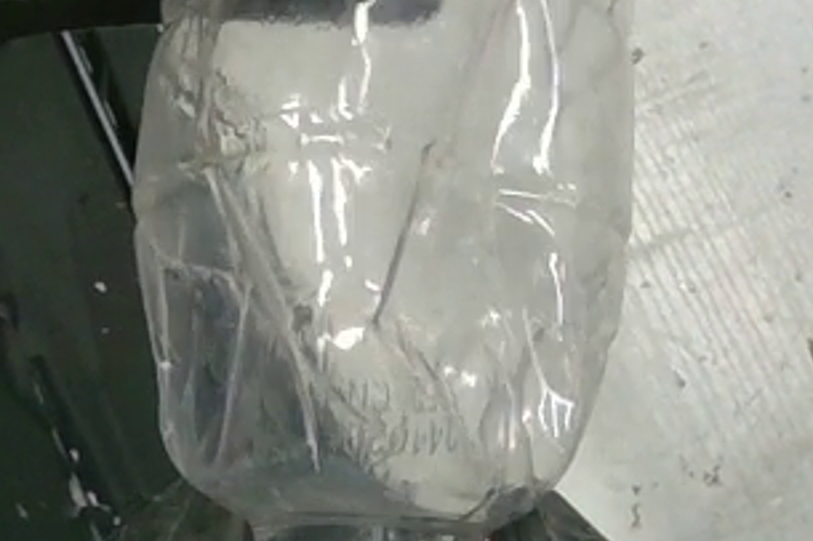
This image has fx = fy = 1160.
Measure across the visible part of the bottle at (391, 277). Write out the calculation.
True span ≈ 5.2 cm
Edges: (142, 277), (622, 277)
Span in pixels = 622 - 142 = 480 px
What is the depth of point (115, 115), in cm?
44.7
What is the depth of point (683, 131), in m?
0.405
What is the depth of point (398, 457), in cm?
11.2
